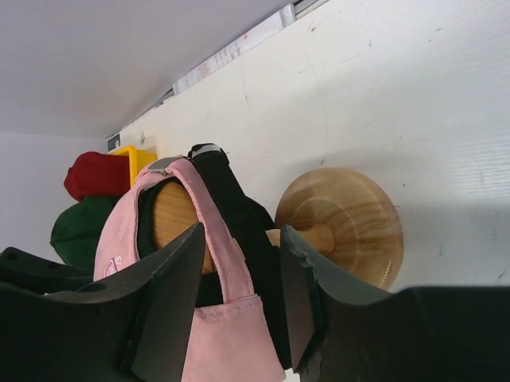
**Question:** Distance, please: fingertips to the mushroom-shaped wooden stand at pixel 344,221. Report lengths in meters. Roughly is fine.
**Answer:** 0.20

